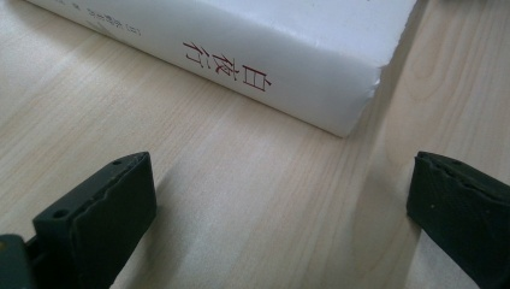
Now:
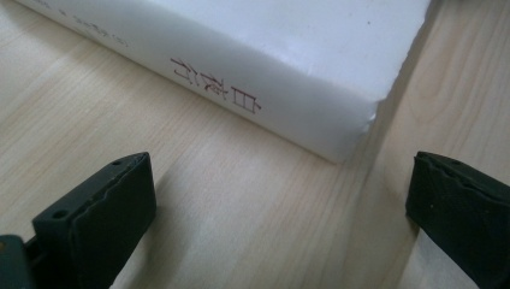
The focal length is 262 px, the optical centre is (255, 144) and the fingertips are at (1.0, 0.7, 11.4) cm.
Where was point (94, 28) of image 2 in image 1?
[107, 19]
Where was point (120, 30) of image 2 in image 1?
[134, 18]
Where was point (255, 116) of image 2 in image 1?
[264, 94]
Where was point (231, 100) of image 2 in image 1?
[241, 80]
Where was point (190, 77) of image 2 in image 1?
[202, 60]
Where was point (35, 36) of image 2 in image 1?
[44, 34]
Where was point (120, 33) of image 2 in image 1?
[134, 21]
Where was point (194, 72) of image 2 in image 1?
[206, 54]
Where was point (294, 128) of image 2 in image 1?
[300, 104]
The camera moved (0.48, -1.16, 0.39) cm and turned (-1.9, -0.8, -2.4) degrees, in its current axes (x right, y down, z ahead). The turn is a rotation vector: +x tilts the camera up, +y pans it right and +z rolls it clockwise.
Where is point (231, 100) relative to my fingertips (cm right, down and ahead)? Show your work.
Same point in image 1: (241, 80)
Lens distortion: small
With the camera's turn undone = (241, 80) rotated by (1.9, 0.8, 2.4) degrees = (247, 70)
Shift in y = 70 - 100 = -30 px
Pixels from centre = 70 - 144 = -74 px
Depth = (focal length × move down - pixels from centre × move ahead) / shift = (262 × (-1.16) - (-74) × 0.39) / (-30) = (-303.92 - (-28.86)) / (-30) = -275.06 / (-30) = 9.2 cm
Right of the camera = (x - centre x) × depth / focal length = (231 - 255) × 9.2 / 262 = -0.8 cm
Down from the camera = (y - centre y) × depth / focal length = (100 - 144) × 9.2 / 262 = -1.5 cm
From the fingertips = (right, down, depth) - fingertips = (-0.8, -1.5, 9.2) - (1.0, 0.7, 11.4) = (-1.8, -2.2, -2.2) cm
Would the fingertips close on that exact spot? no
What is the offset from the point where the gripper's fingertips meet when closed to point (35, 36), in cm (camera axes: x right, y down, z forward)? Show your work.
Same point in image 1: (44, 34)
Lens distortion: small
With the camera's turn undone = (44, 34) rotated by (1.9, 0.8, 2.4) degrees = (52, 16)
Shift in y = 16 - 36 = -20 px
Pixels from centre = 16 - 144 = -128 px
Depth = (focal length × move down - pixels from centre × move ahead) / shift = (262 × (-1.16) - (-128) × 0.39) / (-20) = (-303.92 - (-49.92)) / (-20) = -254 / (-20) = 12.7 cm
Right of the camera ≈ -10.8 cm
Down from the camera ≈ -5.3 cm
From the fingertips = (right, down, depth) - fingertips = (-10.8, -5.3, 12.7) - (1.0, 0.7, 11.4) = (-11.8, -6.0, 1.3) cm
Would the fingertips close on that exact spot? no
